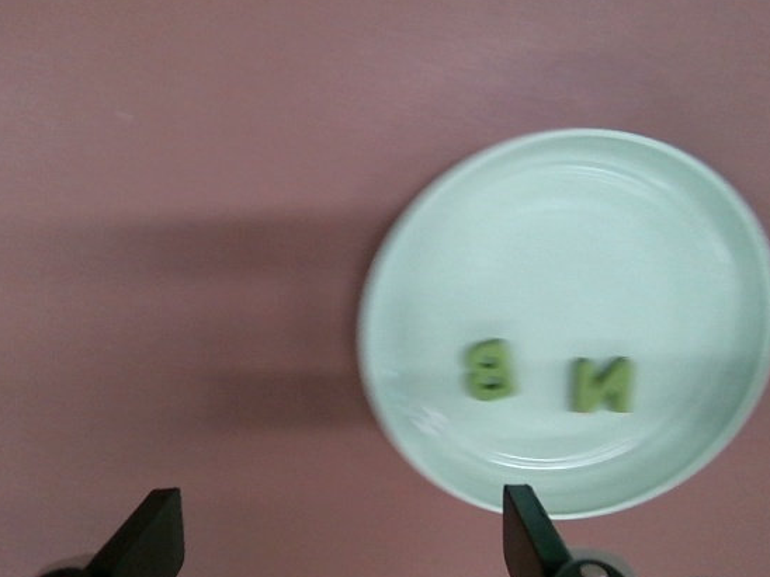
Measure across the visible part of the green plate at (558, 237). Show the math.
Real size: about 19.3 cm
Opposite edges: (569, 131), (569, 518)
Size in pixels = 518 - 131 = 387 px
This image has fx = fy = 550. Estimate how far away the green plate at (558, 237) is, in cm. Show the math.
Depth = focal length * real size / size in pixels = 550 * 19.3 / 387 = 27.4 cm
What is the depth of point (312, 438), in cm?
30.3
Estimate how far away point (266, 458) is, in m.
0.307
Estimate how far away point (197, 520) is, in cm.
31.7
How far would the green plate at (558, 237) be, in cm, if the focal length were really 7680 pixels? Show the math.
Depth = focal length * real size / size in pixels = 7680 * 19.3 / 387 = 383.0 cm
